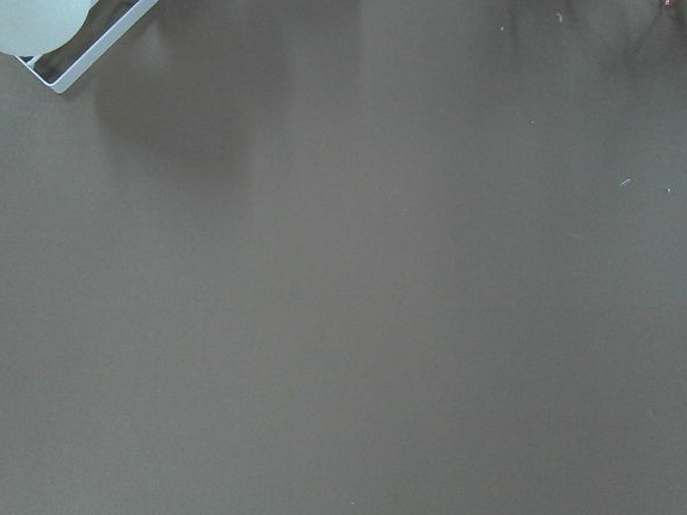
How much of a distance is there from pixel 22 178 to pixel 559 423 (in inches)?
16.40

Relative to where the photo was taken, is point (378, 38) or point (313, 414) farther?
point (378, 38)

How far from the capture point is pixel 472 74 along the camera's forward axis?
40.8 cm

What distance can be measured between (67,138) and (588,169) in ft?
1.239

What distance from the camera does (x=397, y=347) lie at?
0.390 m

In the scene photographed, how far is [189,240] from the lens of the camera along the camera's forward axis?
1.295ft

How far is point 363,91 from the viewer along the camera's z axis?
0.406 metres

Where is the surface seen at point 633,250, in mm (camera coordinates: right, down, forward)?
(210, -5, 398)

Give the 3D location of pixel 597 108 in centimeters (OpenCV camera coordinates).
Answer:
(18.8, -11.1, 40.7)

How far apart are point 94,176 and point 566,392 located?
0.367 meters

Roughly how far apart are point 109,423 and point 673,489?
392mm

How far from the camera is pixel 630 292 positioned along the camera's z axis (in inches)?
15.57

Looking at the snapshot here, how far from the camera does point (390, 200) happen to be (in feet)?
1.309

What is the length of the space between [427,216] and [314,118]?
0.108 m

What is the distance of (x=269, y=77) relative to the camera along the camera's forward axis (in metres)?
0.406

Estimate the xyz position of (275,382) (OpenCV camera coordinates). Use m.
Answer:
(-0.047, 0.087, 0.387)

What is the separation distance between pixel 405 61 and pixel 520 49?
86 mm

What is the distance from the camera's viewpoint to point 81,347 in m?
0.387

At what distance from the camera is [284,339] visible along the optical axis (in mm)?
389

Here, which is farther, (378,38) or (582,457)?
(378,38)
